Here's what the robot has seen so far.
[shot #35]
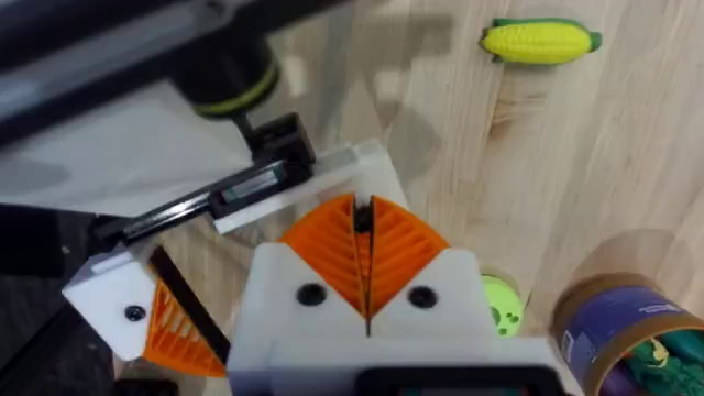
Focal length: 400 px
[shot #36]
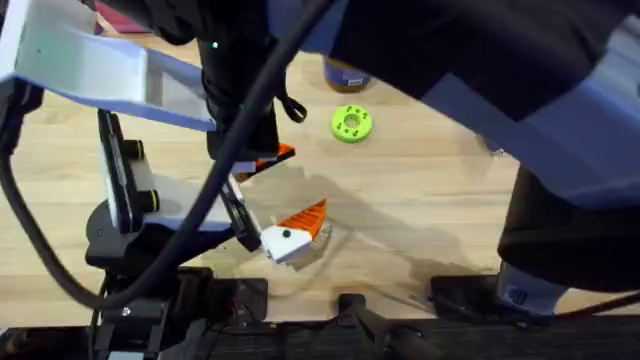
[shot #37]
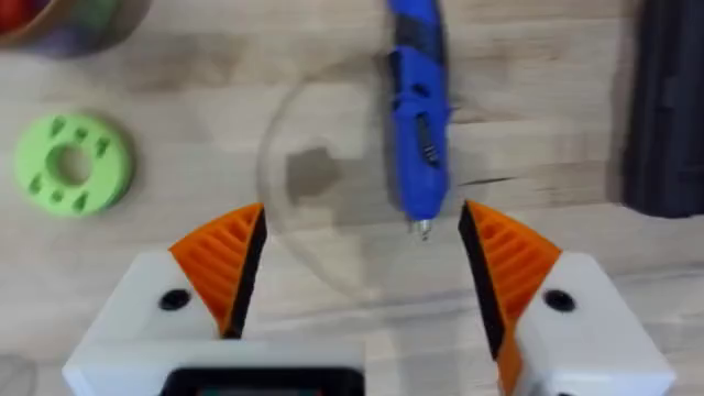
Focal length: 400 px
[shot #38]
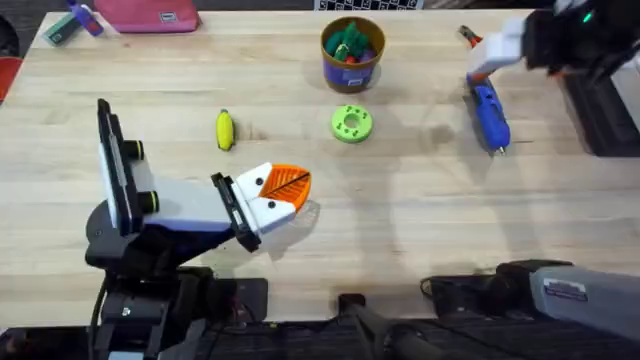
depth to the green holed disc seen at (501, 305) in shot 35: 41.9 cm
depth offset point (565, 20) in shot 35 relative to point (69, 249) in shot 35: -109.7 cm
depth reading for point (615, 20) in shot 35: 34.6 cm
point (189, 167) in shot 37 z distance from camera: 37.6 cm
